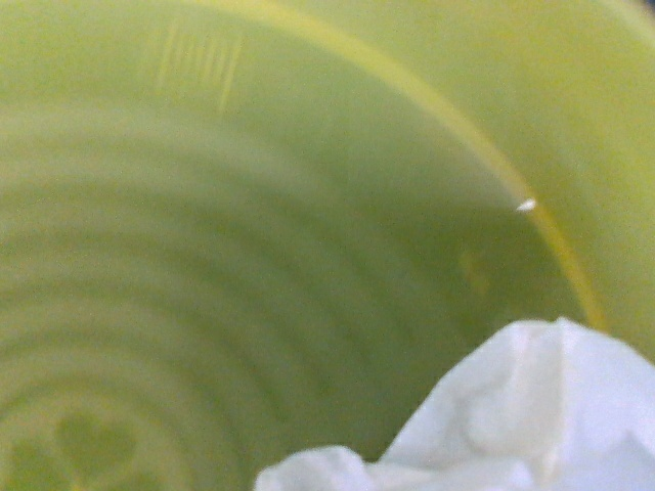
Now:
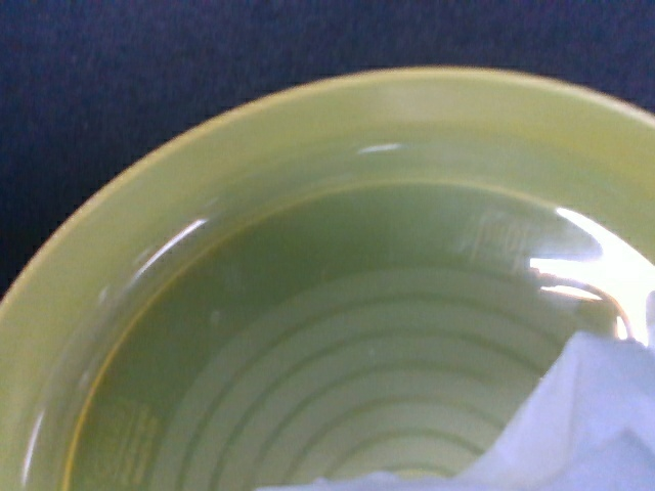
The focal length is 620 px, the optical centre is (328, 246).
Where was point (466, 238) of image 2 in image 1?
[154, 43]
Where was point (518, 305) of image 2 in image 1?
[235, 142]
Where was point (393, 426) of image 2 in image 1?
[54, 328]
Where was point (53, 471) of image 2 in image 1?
out of view
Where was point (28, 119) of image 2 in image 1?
out of view
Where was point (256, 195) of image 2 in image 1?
out of view
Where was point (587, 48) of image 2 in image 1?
out of view
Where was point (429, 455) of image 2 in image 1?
[107, 370]
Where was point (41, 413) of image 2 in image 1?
out of view
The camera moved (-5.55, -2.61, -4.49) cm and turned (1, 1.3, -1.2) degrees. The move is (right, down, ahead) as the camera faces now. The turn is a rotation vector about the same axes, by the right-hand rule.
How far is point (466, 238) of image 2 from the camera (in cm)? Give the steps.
Same point in image 1: (154, 43)
Lens distortion: small
With the camera's turn undone = (154, 43) rotated by (-1, -1.3, 1.2) degrees = (144, 50)
Parallax in x = 144 - 466 = -322 px
Pixels from centre = 144 - 328 = -184 px
Depth = (focal length * move right - pixels from centre * move ahead) / parallax = (620 * (-5.55) - (-184) * (-4.49)) / (-322) = (-3441 - 826.16) / (-322) = -4267.16 / (-322) = 13.3 cm
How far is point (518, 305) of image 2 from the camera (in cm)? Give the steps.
Same point in image 1: (235, 142)
Lens distortion: small
With the camera's turn undone = (235, 142) rotated by (-1, -1.3, 1.2) degrees = (223, 151)
Parallax in x = 223 - 518 = -295 px
Pixels from centre = 223 - 328 = -105 px
Depth = (focal length * move right - pixels from centre * move ahead) / parallax = (620 * (-5.55) - (-105) * (-4.49)) / (-295) = (-3441 - 471.45) / (-295) = -3912.45 / (-295) = 13.3 cm
